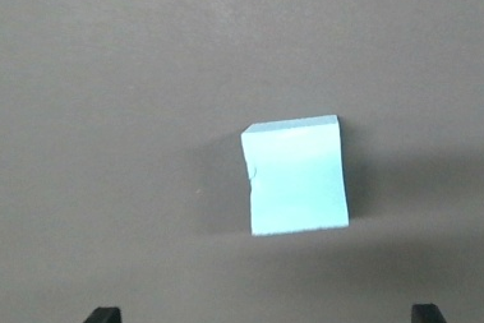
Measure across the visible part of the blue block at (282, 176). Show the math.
Actual size ≈ 5.4 cm
Edges: (249, 180), (341, 170)
Apparent size = sqrt((341 - 249)^2 + (180 - 170)^2) = 93 px
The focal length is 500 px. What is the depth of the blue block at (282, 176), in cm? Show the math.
Distance = focal length * actual size / apparent size = 500 * 5.4 / 93 = 29.0 cm
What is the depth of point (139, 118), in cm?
34.9
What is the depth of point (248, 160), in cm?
29.0
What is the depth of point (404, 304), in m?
0.36
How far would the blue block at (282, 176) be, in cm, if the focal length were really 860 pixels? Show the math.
Distance = focal length * actual size / apparent size = 860 * 5.4 / 93 = 49.9 cm
